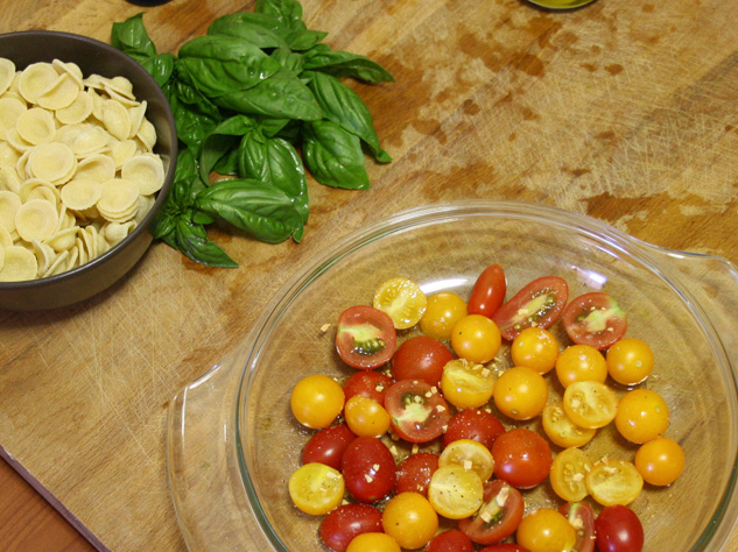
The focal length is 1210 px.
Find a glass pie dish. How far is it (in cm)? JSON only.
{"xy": [451, 252], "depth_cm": 62.2}
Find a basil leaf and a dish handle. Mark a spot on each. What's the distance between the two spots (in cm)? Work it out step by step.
Basil leaf: at (274, 98), depth ≈ 61.1 cm
Dish handle: at (220, 493), depth ≈ 57.0 cm
Offset in the image plane ≈ 19.7 cm
Depth offset = 61.1 - 57.0 = 4.1 cm
Total distance = √(offset in the image plane² + depth offset²) = √(19.7² + 4.1²) = 20.1 cm
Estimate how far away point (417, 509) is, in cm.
54.5
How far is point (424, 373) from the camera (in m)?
0.582
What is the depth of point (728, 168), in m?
0.640
